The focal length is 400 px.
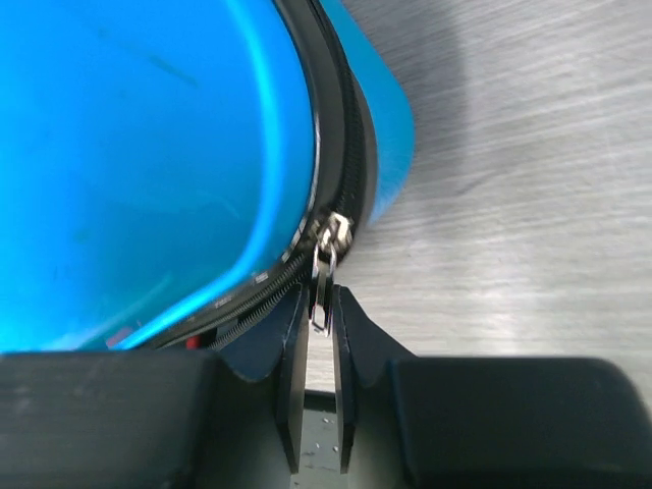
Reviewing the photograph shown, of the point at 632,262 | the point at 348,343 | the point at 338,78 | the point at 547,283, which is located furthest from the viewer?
the point at 547,283

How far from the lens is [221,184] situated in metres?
0.10

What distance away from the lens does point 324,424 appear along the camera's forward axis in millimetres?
334

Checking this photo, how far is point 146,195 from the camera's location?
0.317 feet

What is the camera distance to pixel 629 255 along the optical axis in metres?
0.20

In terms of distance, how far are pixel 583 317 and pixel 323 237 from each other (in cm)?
17.1

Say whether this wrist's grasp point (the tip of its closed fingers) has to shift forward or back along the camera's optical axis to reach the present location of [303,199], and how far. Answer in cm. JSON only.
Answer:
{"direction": "back", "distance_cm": 3.1}

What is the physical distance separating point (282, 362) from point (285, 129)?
0.195ft

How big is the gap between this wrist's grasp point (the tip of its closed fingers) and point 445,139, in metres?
0.13

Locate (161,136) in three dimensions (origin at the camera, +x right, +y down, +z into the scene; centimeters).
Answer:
(-3.9, -2.6, 9.4)

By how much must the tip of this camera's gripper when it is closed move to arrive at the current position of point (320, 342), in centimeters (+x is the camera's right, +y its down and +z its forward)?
(-0.3, 6.0, 16.5)

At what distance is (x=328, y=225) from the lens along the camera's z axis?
13.0 cm

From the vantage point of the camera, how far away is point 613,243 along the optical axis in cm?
20.1

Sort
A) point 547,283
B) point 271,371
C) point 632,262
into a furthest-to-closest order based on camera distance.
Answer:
point 547,283
point 632,262
point 271,371

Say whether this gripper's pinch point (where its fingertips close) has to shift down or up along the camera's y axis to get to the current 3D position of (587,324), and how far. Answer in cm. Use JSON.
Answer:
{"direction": "down", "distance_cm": 2.6}

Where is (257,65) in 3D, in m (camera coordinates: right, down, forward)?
(-0.017, -0.043, 0.097)

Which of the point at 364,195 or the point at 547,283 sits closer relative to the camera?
the point at 364,195

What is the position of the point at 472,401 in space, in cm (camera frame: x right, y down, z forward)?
(1.2, 1.3, 3.2)

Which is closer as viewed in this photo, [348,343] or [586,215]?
[348,343]

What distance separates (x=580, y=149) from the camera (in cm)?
19.6

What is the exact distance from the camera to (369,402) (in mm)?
47

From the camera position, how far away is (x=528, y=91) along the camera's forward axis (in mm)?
199

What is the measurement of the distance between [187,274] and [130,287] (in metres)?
0.01

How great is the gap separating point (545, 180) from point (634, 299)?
0.248 feet

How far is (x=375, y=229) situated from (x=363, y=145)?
0.453 feet

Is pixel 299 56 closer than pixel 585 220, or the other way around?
pixel 299 56

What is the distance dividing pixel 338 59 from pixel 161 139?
55 mm
